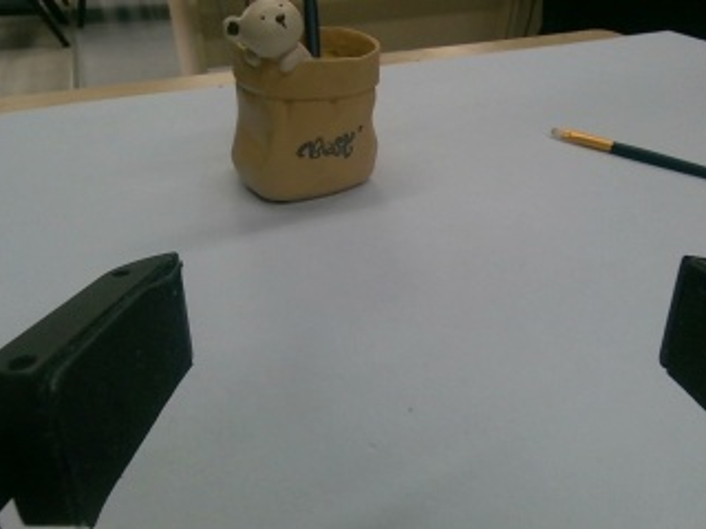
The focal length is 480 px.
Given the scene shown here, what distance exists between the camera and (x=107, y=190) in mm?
282

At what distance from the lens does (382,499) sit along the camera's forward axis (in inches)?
5.77

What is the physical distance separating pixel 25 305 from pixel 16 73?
2.867 m

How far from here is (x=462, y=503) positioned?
145 mm

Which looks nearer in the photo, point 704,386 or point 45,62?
point 704,386

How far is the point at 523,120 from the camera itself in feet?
1.235

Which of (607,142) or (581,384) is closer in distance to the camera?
(581,384)

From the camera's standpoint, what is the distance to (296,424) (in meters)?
0.166

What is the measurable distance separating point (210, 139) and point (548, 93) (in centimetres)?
29.8

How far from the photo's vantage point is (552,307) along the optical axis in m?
0.212

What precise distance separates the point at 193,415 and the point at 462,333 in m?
0.108

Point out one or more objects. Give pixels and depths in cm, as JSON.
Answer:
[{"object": "pencil", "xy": [667, 162], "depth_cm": 31.4}]

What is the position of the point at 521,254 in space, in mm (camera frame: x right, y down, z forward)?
(87, -5, 241)

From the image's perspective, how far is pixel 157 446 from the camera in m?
0.159

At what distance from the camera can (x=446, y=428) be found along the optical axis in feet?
0.541

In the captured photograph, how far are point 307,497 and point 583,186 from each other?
0.820 ft

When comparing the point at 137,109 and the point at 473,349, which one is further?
the point at 137,109

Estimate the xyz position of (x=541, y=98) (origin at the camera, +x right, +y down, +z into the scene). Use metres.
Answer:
(0.167, -0.147, 0.415)
